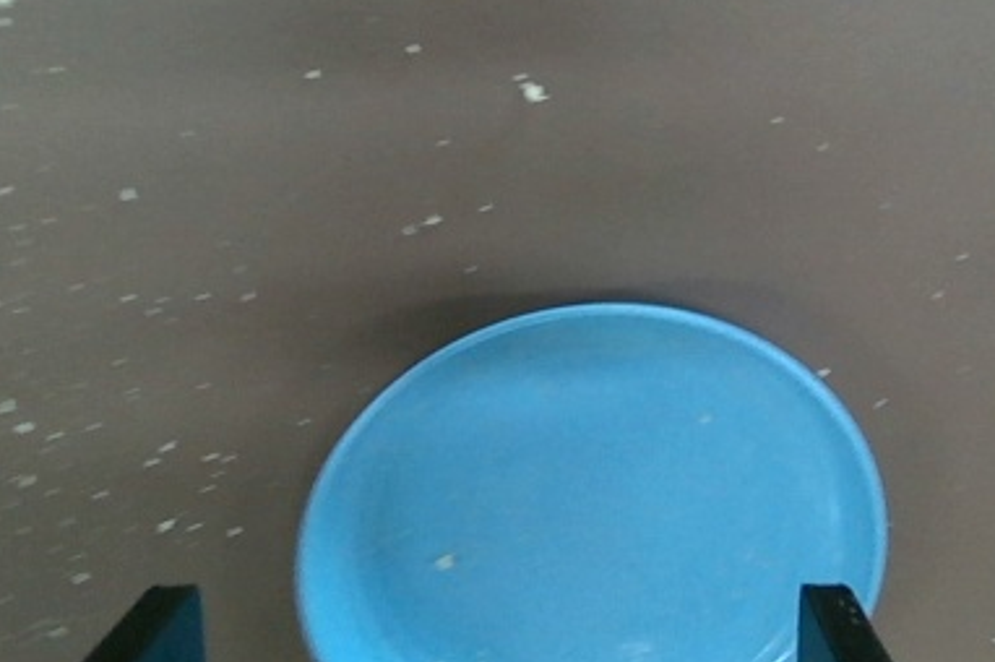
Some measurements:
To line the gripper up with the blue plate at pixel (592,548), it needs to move 1.8 cm to the right.
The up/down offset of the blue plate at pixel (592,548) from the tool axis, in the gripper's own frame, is 7.0 cm down.
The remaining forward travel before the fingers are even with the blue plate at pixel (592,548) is 19.0 cm.
